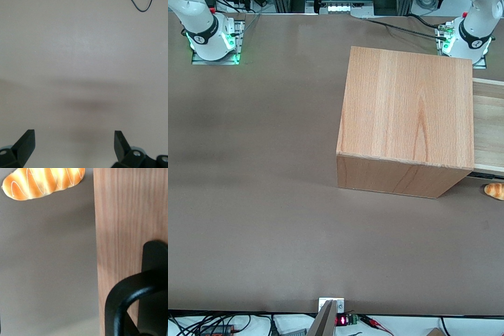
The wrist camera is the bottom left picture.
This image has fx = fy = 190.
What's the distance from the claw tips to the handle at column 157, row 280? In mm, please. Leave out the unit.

84

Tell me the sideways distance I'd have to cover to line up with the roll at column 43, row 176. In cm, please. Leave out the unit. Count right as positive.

-2.6

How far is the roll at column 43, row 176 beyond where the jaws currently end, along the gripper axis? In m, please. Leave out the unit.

0.147

